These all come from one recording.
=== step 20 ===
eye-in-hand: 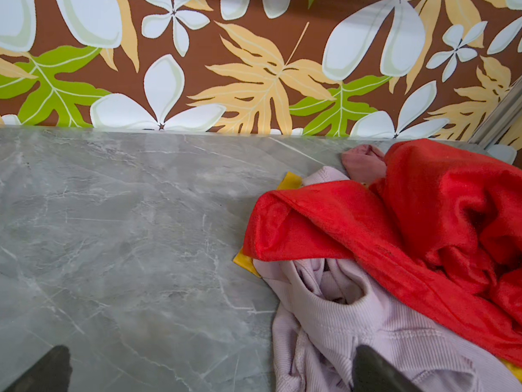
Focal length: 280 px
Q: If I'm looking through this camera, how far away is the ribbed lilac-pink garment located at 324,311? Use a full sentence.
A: The ribbed lilac-pink garment located at 324,311 has a depth from the camera of 21.9 centimeters.
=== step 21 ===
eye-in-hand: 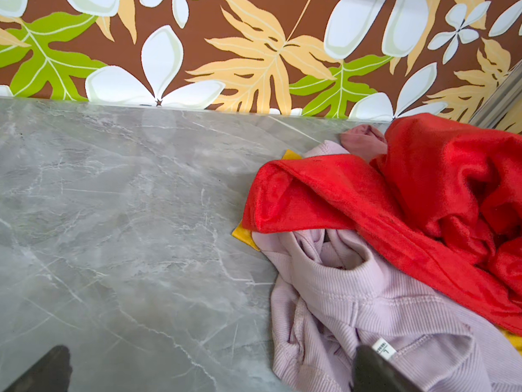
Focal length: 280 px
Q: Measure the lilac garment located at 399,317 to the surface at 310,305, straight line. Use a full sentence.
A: The actual distance between the lilac garment located at 399,317 and the surface at 310,305 is close to 6.1 centimeters.
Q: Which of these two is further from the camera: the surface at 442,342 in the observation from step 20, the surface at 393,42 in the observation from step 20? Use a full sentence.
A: Of the surface at 442,342 in the observation from step 20 and the surface at 393,42 in the observation from step 20, the more distant from the viewpoint is the surface at 393,42 in the observation from step 20.
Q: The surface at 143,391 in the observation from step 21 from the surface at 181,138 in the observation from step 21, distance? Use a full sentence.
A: The Euclidean distance from the surface at 143,391 in the observation from step 21 to the surface at 181,138 in the observation from step 21 measures 30.2 centimeters.
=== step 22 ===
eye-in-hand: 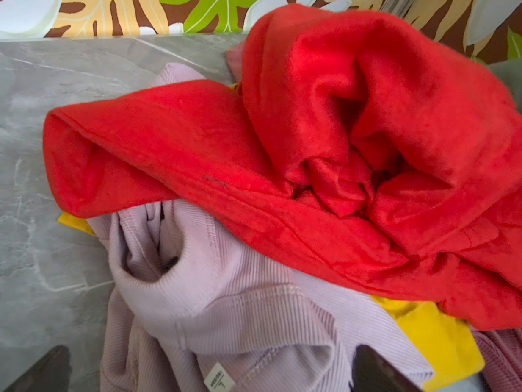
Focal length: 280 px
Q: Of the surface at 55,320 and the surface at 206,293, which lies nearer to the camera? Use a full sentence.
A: Of the surface at 55,320 and the surface at 206,293, nearest the camera position is the surface at 206,293.
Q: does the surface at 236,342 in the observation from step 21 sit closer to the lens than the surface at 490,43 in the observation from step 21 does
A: Yes
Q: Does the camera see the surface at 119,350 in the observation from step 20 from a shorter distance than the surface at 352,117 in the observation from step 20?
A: Yes
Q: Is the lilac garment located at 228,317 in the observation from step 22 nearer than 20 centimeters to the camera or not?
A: Yes
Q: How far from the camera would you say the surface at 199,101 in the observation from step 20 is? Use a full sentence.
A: The surface at 199,101 in the observation from step 20 appears at a camera distance of 48.4 centimeters.
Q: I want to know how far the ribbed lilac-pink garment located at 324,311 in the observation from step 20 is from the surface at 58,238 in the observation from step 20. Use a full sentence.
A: Going straight from the ribbed lilac-pink garment located at 324,311 in the observation from step 20 to the surface at 58,238 in the observation from step 20 covers 26.9 centimeters.
